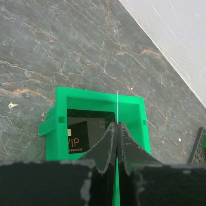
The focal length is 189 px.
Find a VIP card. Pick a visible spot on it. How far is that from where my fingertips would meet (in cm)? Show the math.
Where the fingertips would meet: pixel (118, 128), depth ≈ 14.9 cm
VIP card: pixel (79, 136), depth ≈ 23.6 cm
Forward = object depth - fingertip depth = 23.6 - 14.9 = 8.7 cm
Right of the fingertips ≈ -5.0 cm
Down from the fingertips ≈ 2.1 cm
Total distance = sqrt(forward^2 + right^2 + down^2) = sqrt(8.7^2 + (-5.0)^2 + 2.1^2) = 10.3 cm
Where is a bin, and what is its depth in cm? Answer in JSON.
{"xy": [63, 93], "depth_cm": 19.3}
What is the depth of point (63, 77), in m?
0.283
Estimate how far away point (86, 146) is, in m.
0.240
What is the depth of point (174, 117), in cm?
41.6
